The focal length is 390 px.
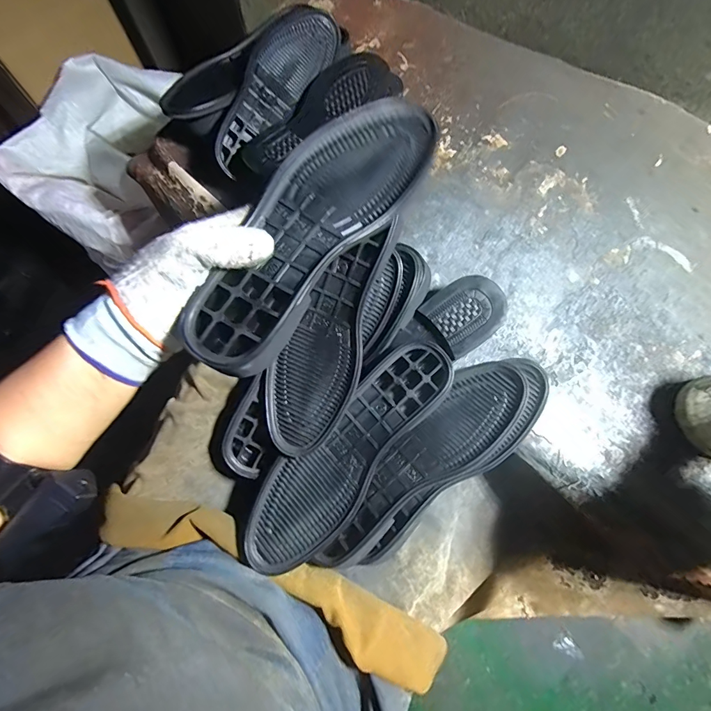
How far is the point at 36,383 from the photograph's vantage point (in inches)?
11.27

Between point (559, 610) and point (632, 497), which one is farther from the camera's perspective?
point (559, 610)

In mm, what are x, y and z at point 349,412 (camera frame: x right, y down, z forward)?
(-7, 62, 424)

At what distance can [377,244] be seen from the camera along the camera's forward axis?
39.0 centimetres

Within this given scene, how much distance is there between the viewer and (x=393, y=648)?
37.2 cm

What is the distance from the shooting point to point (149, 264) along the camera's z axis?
0.275 metres

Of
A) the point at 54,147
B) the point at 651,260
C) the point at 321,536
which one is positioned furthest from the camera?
the point at 54,147

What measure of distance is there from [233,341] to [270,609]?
25.1 cm

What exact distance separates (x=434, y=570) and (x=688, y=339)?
0.401 metres

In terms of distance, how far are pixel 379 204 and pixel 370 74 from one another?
1.248ft

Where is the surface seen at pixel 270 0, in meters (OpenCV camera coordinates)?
(-0.142, -0.590, 0.646)

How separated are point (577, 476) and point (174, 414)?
451 millimetres

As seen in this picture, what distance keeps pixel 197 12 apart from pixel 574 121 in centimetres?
86.6

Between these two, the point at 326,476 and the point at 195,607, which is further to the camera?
the point at 326,476

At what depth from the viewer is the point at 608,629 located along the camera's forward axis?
2.619ft

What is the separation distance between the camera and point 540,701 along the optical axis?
779mm

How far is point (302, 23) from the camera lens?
1.793 ft

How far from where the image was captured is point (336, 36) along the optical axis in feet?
1.877

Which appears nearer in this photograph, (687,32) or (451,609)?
(451,609)

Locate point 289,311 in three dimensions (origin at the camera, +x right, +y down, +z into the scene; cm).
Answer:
(-4.9, -3.3, 28.9)

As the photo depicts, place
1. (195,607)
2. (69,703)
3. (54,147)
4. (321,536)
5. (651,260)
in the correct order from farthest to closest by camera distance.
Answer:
(54,147), (651,260), (321,536), (195,607), (69,703)

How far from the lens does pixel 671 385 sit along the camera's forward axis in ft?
1.455

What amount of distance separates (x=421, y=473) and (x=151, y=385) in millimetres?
499
